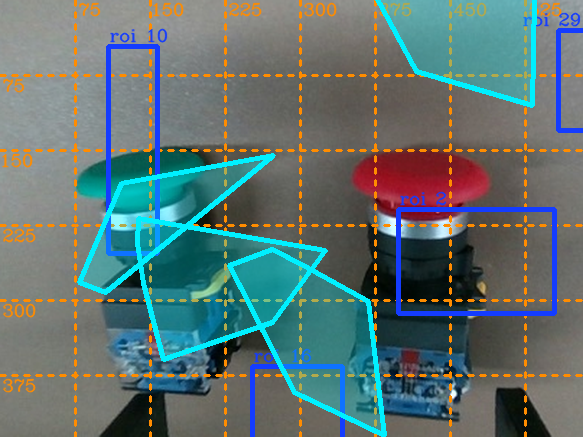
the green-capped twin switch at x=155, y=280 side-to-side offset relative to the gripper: Left 59 millimetres
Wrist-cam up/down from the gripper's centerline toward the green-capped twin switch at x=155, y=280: Up
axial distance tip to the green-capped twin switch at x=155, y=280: 22 millimetres
